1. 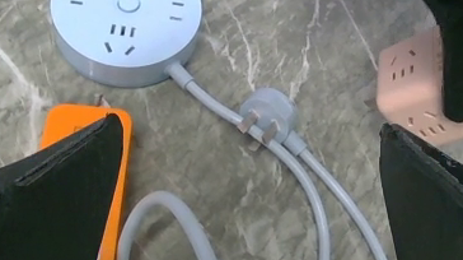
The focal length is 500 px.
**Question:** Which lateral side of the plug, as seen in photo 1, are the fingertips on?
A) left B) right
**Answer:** A)

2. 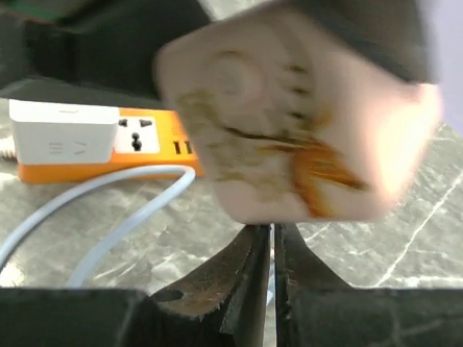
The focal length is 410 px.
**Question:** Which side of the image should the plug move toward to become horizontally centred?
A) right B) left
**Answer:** A)

